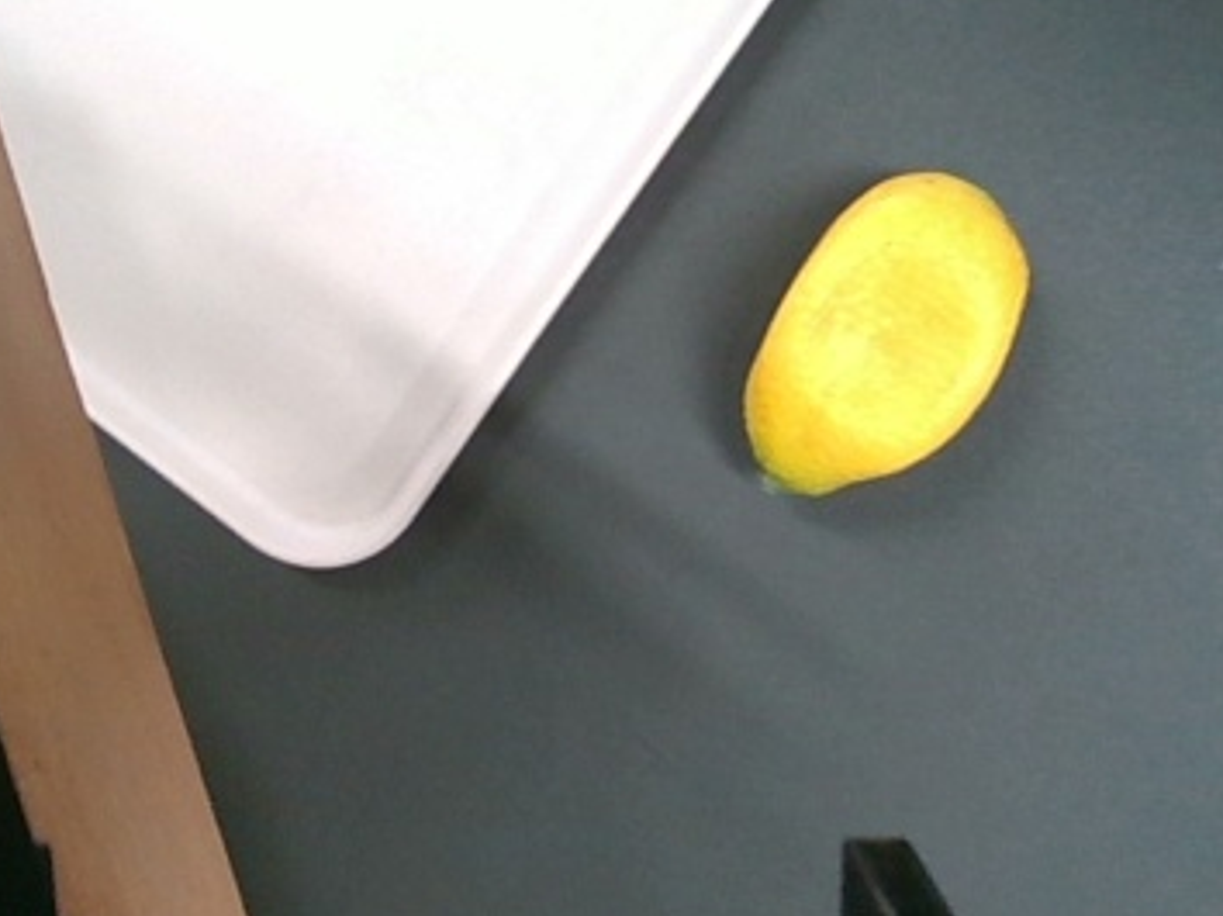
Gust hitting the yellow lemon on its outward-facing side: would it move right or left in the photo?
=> left
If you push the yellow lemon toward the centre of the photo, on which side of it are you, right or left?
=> right
